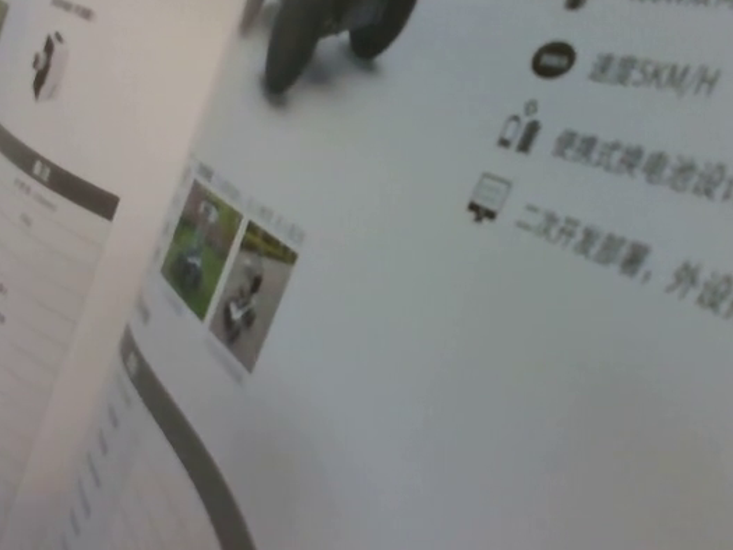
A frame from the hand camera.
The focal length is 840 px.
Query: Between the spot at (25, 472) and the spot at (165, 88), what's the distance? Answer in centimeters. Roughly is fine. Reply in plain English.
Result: Straight-line distance, the spot at (25, 472) to the spot at (165, 88): 12 cm.
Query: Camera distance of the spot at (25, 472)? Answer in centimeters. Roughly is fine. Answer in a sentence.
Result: Looking through the camera, the spot at (25, 472) is about 25 cm away.
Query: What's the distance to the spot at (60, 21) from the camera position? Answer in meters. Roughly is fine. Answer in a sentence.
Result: The camera is separated from the spot at (60, 21) by 0.26 m.
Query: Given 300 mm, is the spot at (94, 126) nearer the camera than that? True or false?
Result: true
